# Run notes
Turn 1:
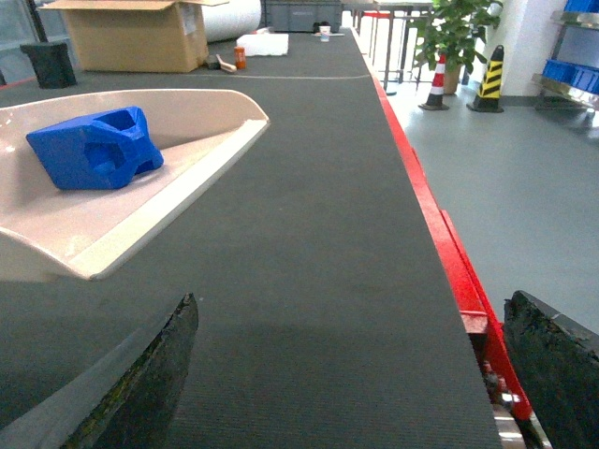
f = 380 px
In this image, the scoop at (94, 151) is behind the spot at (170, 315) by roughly 17 cm.
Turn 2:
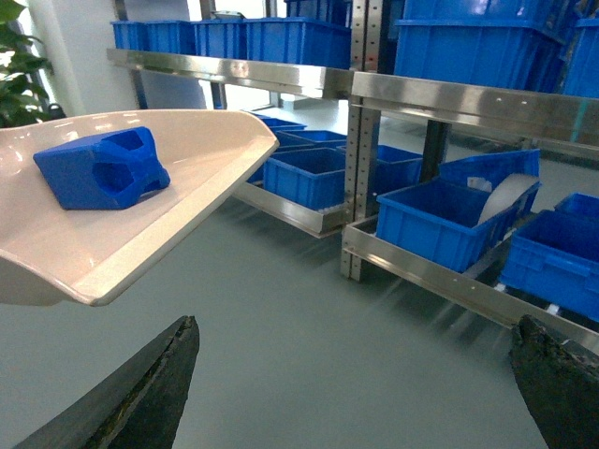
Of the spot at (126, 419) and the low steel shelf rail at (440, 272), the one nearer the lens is the spot at (126, 419).
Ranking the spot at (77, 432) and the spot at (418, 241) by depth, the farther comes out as the spot at (418, 241).
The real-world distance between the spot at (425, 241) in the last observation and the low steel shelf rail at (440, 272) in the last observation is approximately 11 cm.
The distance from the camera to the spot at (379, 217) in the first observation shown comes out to 57 cm.
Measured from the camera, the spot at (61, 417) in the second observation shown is 6 cm away.
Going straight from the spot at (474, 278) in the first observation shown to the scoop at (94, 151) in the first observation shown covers 41 cm.
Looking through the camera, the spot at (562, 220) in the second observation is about 134 cm away.
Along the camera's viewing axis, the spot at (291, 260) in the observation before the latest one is 48 cm out.
